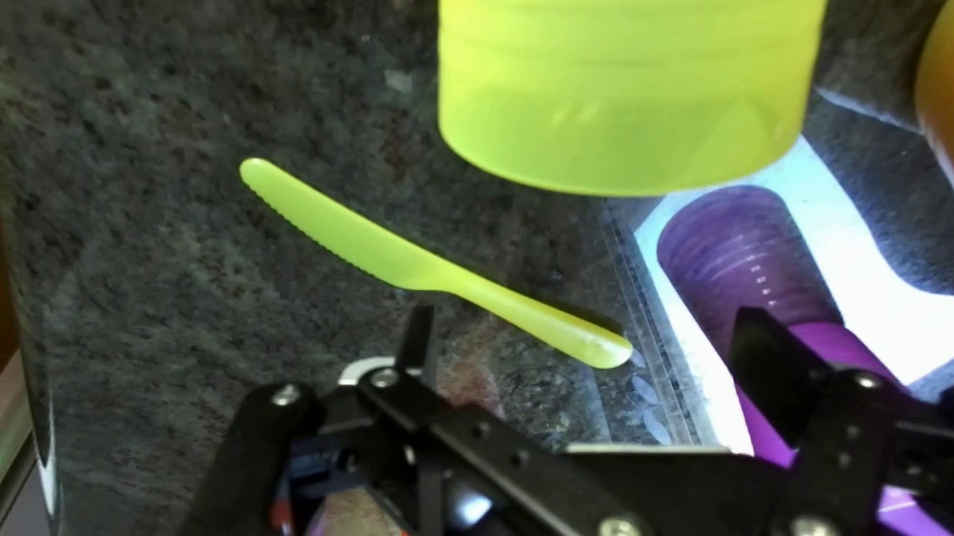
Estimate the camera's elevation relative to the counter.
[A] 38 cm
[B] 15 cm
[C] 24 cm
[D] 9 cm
[B] 15 cm
